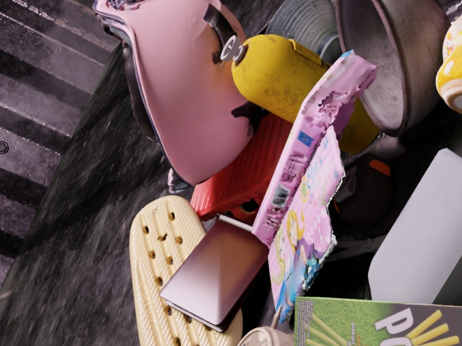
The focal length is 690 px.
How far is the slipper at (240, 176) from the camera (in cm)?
80.7
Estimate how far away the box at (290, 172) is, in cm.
60.3
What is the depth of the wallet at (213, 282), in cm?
72.6
